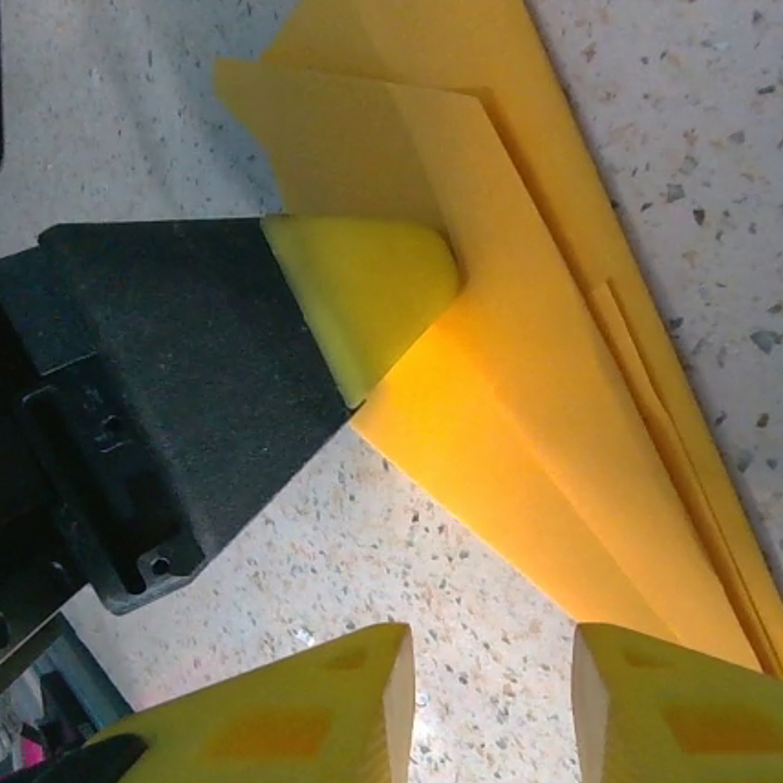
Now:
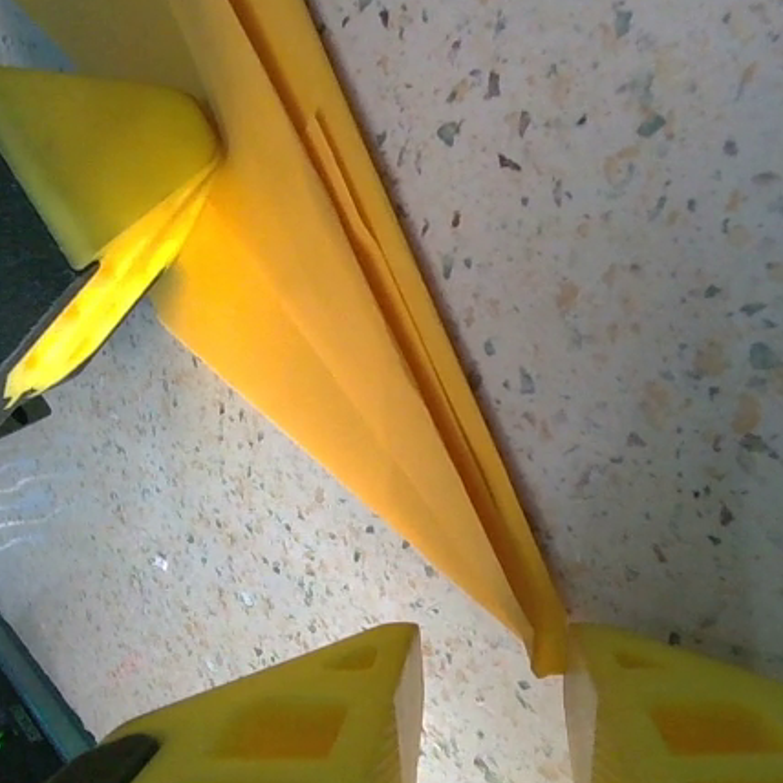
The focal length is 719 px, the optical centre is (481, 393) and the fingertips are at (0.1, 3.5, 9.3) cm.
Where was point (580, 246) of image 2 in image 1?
out of view
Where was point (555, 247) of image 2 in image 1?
out of view
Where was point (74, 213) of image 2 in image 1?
[353, 355]
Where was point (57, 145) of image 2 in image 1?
[343, 290]
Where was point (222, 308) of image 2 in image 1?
[435, 426]
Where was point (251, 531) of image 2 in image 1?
[435, 637]
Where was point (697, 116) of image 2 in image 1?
out of view
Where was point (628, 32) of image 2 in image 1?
out of view
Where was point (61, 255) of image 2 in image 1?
[338, 394]
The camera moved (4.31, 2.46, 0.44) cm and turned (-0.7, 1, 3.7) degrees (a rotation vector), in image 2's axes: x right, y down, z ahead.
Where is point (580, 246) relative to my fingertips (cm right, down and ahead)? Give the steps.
In image 1: out of view, so can't triangulate
Depth by eye ~ 8.7 cm
Right of the camera = (x - centre x) * depth / focal length = (580 - 481) * 8.7 / 719 = 1.2 cm
Down from the camera = (y - centre y) * depth / focal length = (246 - 393) * 8.7 / 719 = -1.8 cm
From the fingertips = (right, down, depth) - fingertips = (1.2, -1.8, 8.7) - (0.1, 3.5, 9.3) = (1.1, -5.3, -0.6) cm
Is that point where the fingertips would close? no
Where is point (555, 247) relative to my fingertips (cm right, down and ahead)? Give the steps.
In image 1: out of view, so can't triangulate
Depth by eye ~ 9.0 cm
Right of the camera = (x - centre x) * depth / focal length = (555 - 481) * 9.0 / 719 = 0.9 cm
Down from the camera = (y - centre y) * depth / focal length = (247 - 393) * 9.0 / 719 = -1.8 cm
From the fingertips = (right, down, depth) - fingertips = (0.9, -1.8, 9.0) - (0.1, 3.5, 9.3) = (0.8, -5.3, -0.3) cm
Is that point where the fingertips would close? no
